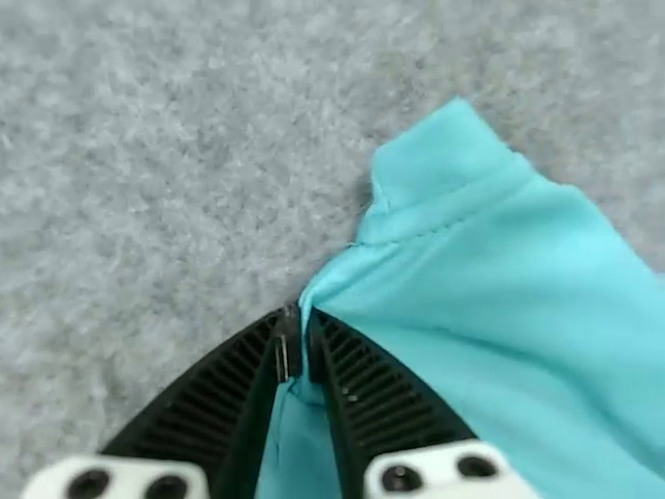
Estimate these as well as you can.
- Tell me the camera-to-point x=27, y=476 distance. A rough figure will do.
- 124 mm
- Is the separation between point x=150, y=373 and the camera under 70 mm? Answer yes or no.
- no
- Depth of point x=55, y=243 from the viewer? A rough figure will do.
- 112 mm
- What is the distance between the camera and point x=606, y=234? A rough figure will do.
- 133 mm
